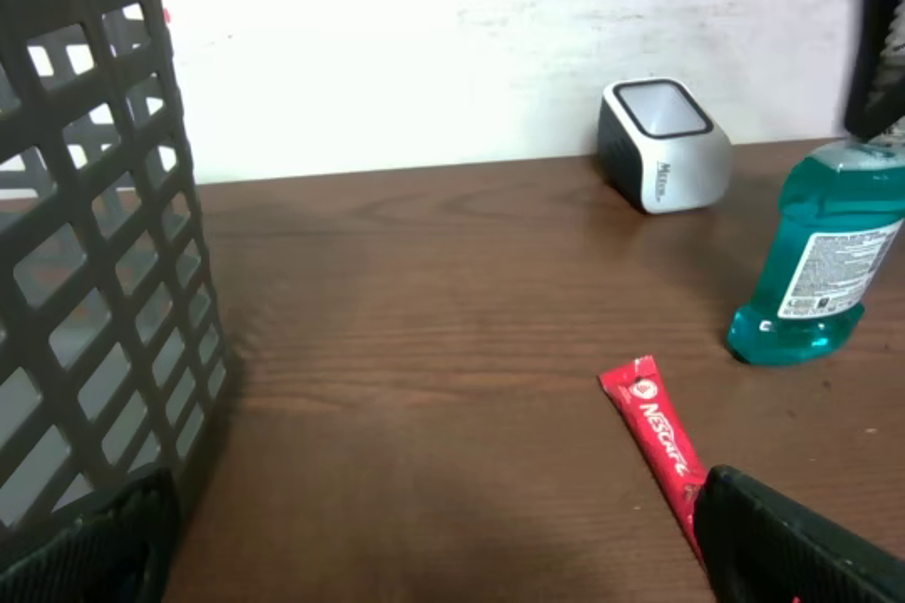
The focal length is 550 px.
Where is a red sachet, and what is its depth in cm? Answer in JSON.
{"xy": [632, 384], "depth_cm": 31.3}
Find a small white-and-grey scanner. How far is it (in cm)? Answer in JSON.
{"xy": [666, 156], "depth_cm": 45.6}
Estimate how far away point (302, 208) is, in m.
0.531
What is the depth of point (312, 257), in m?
0.459
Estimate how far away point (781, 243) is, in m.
0.293
